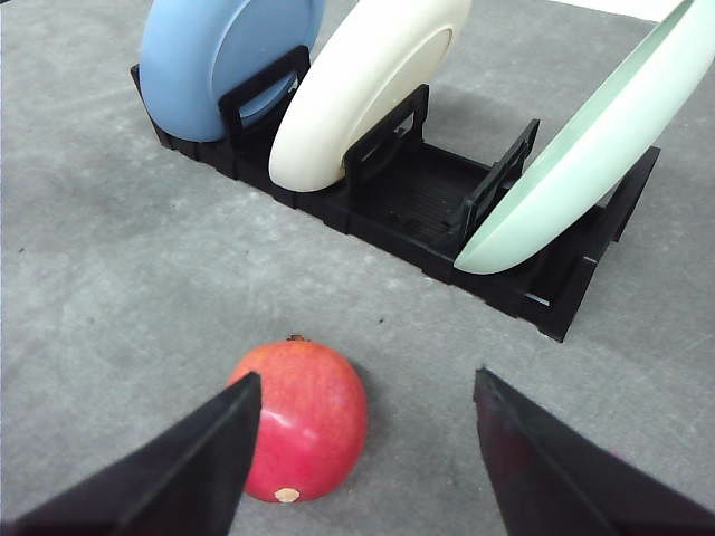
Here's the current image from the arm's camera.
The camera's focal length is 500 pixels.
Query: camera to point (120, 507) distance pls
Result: ~0.071m
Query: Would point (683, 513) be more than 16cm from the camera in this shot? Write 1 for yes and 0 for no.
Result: 0
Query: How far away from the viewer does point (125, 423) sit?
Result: ~0.310m
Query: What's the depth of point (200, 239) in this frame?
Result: ~0.408m
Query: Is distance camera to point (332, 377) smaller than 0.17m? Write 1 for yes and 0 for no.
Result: 0
